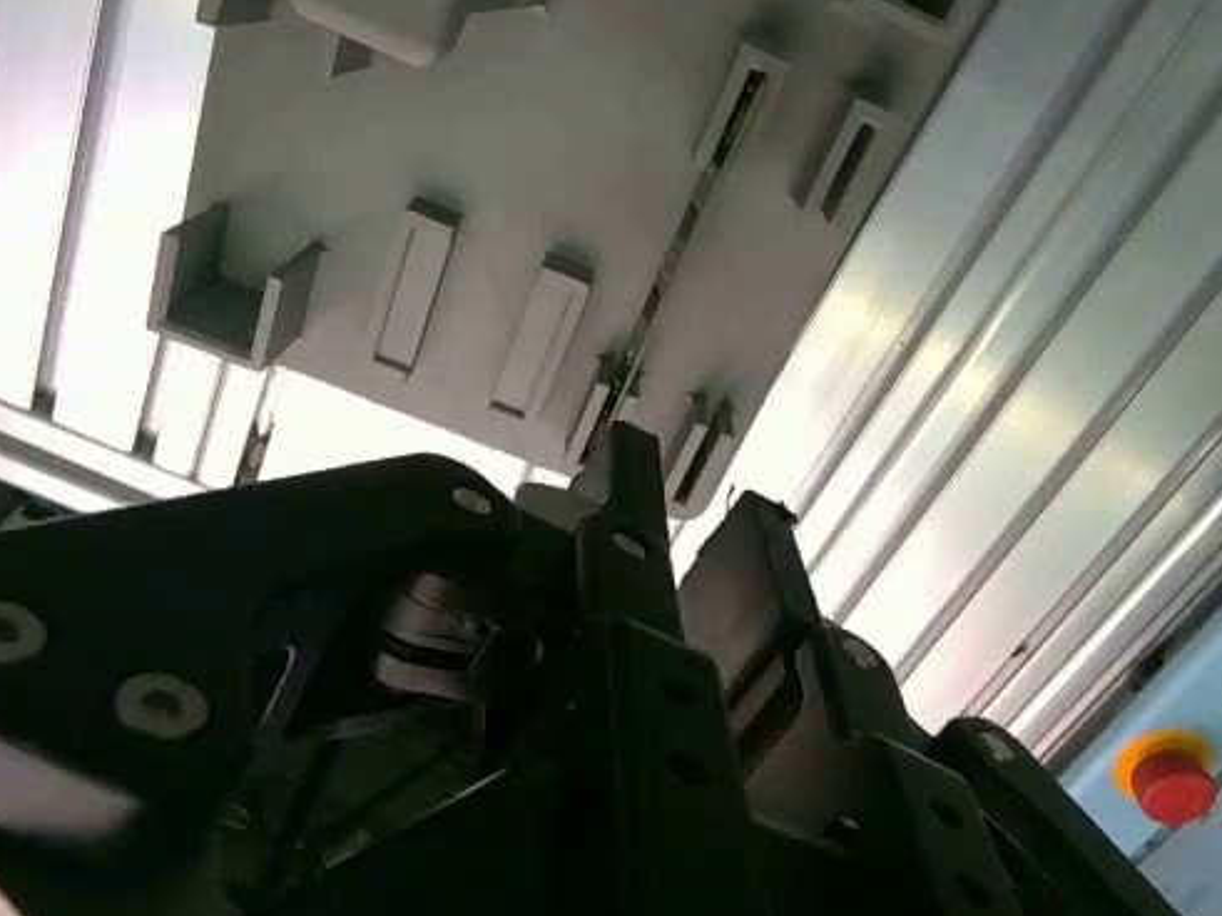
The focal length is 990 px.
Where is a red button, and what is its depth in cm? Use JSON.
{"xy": [1175, 792], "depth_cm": 37.9}
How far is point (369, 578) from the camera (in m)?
0.098
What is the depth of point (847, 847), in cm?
9.6
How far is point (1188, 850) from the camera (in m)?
0.424
